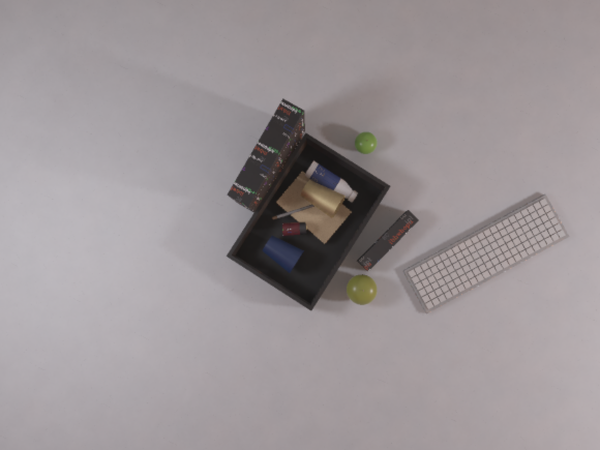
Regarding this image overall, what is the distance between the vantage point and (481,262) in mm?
1426

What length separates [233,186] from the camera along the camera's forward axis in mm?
1262

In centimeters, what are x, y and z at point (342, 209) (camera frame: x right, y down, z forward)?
(11.4, -4.1, 142.8)

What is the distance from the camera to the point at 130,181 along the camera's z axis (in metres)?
1.474

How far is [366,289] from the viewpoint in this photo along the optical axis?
137.2 cm

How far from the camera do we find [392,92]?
58.14 inches

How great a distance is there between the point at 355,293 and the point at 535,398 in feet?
1.840

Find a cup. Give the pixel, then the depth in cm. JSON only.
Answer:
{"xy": [282, 252], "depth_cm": 138.6}

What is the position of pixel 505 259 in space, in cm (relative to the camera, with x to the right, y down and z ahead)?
(54.5, 9.1, 142.5)

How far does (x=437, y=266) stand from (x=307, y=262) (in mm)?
344

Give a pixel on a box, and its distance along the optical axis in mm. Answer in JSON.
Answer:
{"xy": [387, 240], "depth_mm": 1407}

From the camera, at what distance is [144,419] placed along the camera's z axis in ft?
4.700

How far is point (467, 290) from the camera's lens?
1.425 meters

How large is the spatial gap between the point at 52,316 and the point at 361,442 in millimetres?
896

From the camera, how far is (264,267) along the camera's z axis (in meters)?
1.450

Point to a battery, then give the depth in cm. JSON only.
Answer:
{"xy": [294, 229], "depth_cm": 139.6}

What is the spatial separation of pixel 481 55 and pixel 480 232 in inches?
19.16
